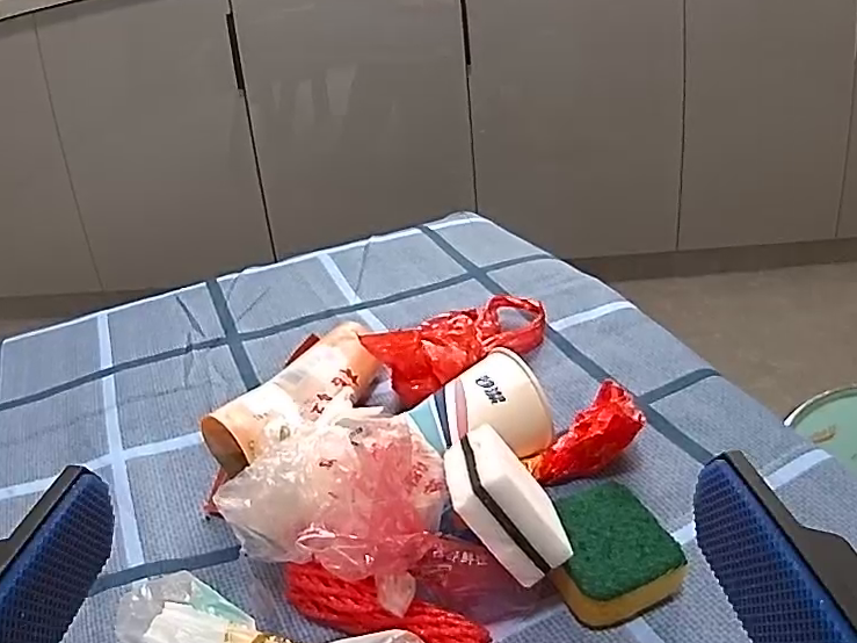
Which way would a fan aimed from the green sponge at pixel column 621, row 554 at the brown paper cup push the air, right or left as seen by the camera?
left
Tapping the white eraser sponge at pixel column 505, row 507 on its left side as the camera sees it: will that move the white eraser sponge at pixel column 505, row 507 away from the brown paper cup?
yes
